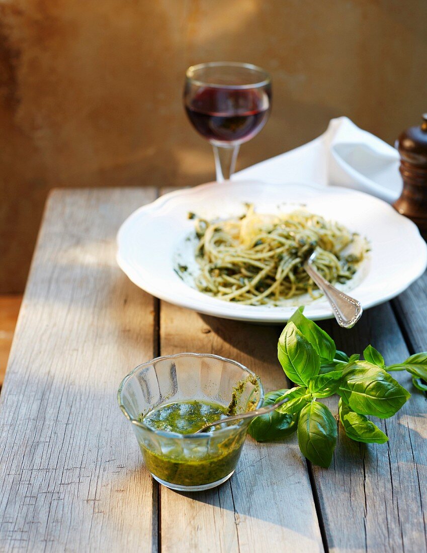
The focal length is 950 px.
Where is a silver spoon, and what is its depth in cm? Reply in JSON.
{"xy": [244, 415], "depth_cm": 60.1}
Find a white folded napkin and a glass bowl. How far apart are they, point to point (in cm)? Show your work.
White folded napkin: pixel (337, 162), depth ≈ 102.0 cm
Glass bowl: pixel (187, 386), depth ≈ 67.0 cm
Gap across the image ≈ 25.2 cm
Depth gap = 102.0 − 67.0 = 35.0 cm
Distance = √(gap across the image² + depth gap²) = √(25.2² + 35.0²) = 43.1 cm
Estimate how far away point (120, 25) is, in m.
1.351
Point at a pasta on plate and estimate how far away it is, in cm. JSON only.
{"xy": [272, 256], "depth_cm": 85.9}
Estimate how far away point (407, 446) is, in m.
0.661
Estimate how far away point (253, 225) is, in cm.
89.1
